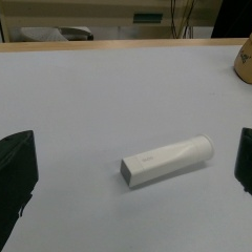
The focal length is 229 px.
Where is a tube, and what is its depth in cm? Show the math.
Position in the image: (166, 160)
Edges: (162, 147), (172, 172)
Apparent span = √((172 - 162)² + (172 - 147)²) = 27 px
True span ≈ 2.3 cm
Distance = focal length · true span / apparent span = 229 · 2.3 / 27 = 19.5 cm
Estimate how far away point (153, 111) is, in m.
0.286
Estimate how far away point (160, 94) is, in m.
0.322
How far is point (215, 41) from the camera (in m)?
0.580
